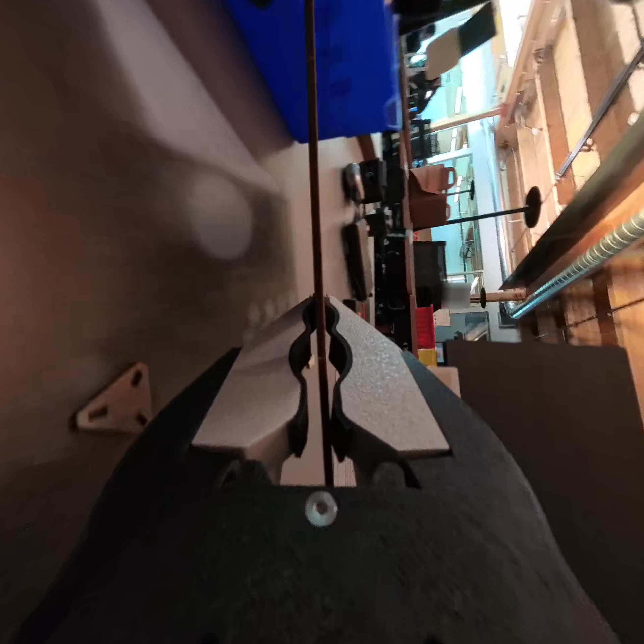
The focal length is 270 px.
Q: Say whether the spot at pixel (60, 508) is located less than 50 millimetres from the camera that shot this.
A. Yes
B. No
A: B.
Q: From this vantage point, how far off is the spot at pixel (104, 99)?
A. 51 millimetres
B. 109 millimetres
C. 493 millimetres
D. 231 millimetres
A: B.
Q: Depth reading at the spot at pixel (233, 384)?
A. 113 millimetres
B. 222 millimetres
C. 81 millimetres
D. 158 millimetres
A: C.
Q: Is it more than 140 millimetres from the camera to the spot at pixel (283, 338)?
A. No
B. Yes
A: A.
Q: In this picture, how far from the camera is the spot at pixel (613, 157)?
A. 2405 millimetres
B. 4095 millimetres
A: A.
